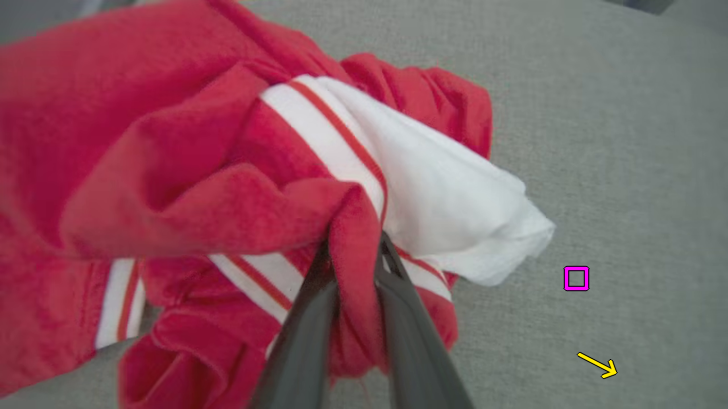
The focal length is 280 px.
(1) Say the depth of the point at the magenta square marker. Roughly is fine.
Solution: 13 centimetres.
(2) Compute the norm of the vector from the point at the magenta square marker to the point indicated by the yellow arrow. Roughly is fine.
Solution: 5 centimetres.
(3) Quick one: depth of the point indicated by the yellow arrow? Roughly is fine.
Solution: 12 centimetres.
